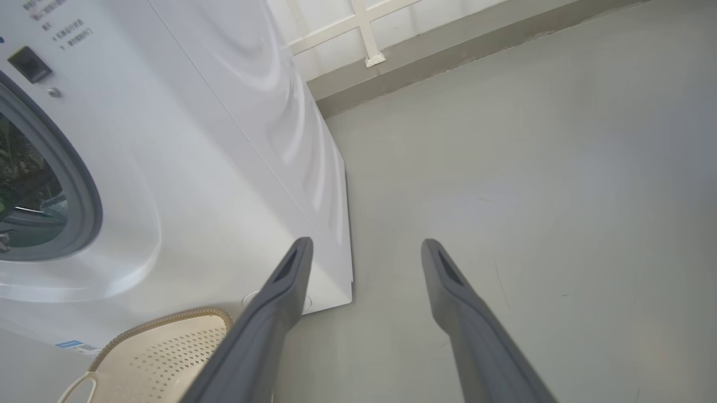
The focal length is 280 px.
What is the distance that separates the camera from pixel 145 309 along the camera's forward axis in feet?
1.250

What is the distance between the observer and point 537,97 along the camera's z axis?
547 millimetres

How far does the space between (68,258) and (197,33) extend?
30.5cm

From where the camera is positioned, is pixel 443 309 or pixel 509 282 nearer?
pixel 443 309

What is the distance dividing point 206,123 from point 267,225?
11.0cm

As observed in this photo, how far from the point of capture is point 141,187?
23.5 centimetres

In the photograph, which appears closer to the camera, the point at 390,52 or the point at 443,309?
the point at 443,309

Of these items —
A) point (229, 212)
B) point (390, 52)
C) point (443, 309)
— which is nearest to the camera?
point (443, 309)

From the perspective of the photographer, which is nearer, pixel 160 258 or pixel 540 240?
pixel 160 258

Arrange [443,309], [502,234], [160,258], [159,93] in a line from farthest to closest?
[502,234], [160,258], [159,93], [443,309]

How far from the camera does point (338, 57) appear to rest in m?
0.835

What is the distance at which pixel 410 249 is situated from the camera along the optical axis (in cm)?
43.7

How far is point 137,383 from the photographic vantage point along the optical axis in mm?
421

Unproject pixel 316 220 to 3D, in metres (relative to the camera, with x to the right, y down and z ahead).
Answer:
(-0.054, 0.028, 0.359)

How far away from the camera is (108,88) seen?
0.573ft

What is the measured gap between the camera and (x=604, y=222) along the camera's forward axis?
352 millimetres

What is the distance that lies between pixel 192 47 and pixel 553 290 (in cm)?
44.6

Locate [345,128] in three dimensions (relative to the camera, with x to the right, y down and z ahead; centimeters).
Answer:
(-3.4, -18.7, 73.7)

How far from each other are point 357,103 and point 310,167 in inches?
18.25

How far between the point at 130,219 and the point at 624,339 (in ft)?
1.705

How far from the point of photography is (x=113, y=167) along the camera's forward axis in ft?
0.749

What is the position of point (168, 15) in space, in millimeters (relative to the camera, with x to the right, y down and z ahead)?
(-138, -133, 193)

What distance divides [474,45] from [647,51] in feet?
1.142
